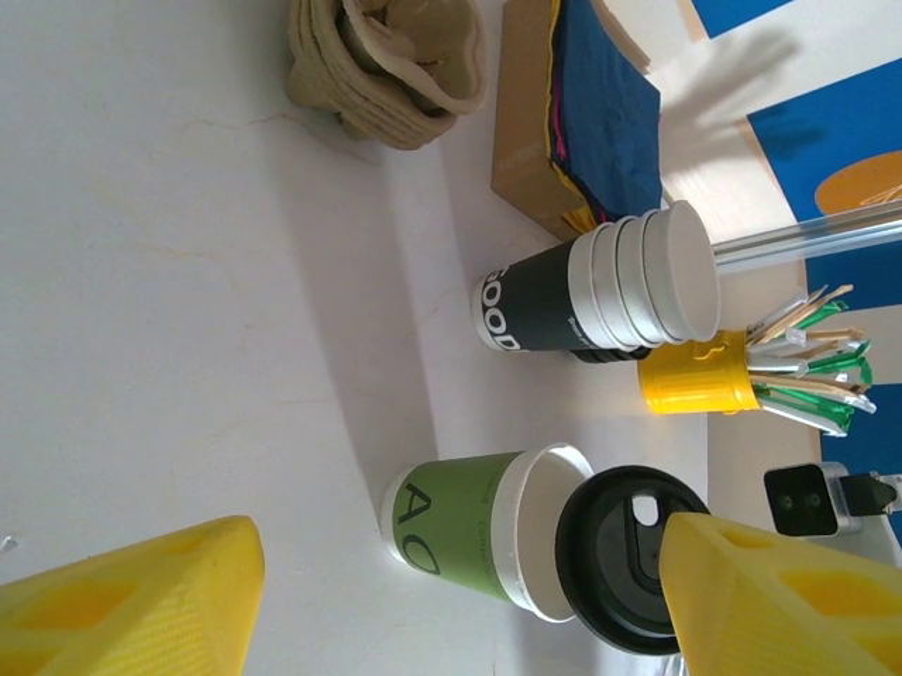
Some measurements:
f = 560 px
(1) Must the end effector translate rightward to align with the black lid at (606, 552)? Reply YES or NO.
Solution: YES
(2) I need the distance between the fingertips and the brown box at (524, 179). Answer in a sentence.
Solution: The distance from the fingertips to the brown box is 39.4 centimetres.
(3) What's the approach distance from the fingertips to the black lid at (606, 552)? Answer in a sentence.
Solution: Depth-wise, along the approach, the black lid at (606, 552) lies in front of the fingers by 11.8 centimetres.
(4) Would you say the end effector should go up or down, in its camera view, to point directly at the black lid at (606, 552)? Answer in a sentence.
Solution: For pointing at the black lid at (606, 552), the required shift in the wrist image is down.
